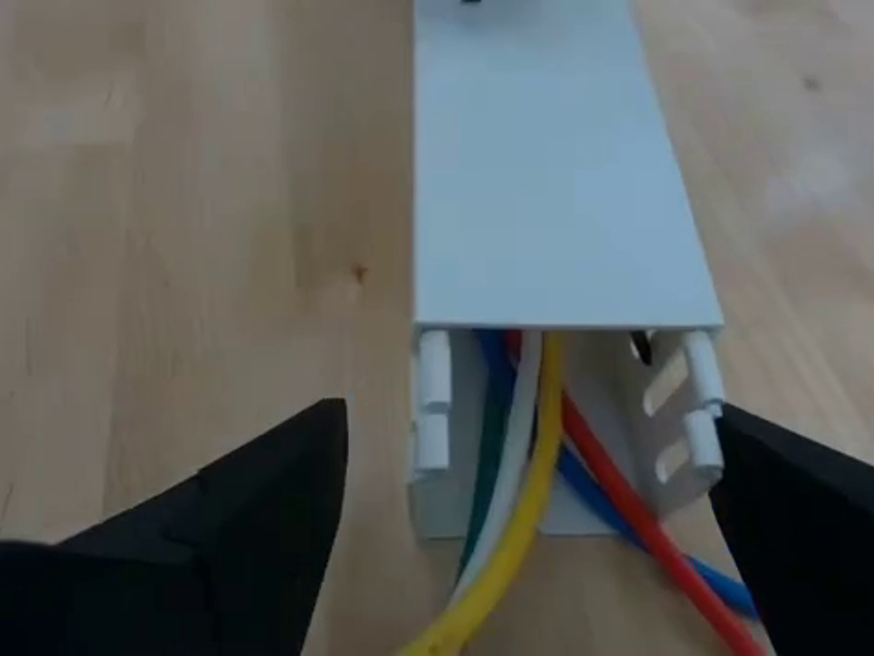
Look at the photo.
In gripper-forward terms, how far away is the plain white slotted channel at [559, 177] from the tips? (in cm) A rough figure will do. Format: JSON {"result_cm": 2}
Report the plain white slotted channel at [559, 177]'s offset above or below the gripper's aim line in the gripper's frame. (in cm) A rough figure will do. Format: JSON Positive means down. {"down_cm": -4}
